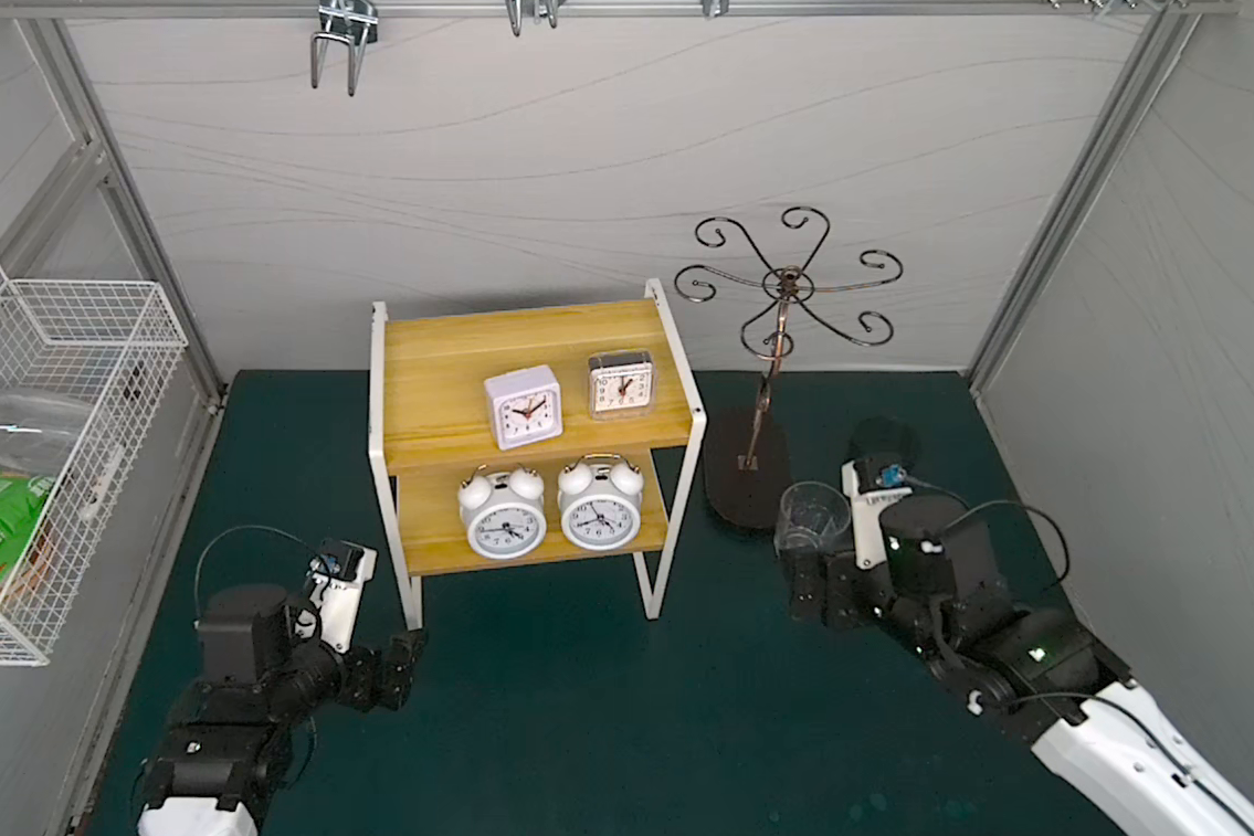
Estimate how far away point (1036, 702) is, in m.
0.497
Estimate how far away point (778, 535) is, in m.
1.042
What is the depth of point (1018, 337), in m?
1.188
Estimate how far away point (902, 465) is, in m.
0.652
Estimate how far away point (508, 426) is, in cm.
70.6
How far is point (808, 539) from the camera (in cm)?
105.3
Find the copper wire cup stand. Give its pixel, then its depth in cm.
(747, 448), 109.2 cm
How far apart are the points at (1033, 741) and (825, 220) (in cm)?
62.6
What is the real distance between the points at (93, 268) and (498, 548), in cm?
60.7
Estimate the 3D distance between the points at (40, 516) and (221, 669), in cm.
17.6
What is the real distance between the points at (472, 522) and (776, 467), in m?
0.496
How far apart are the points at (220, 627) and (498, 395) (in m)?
0.276
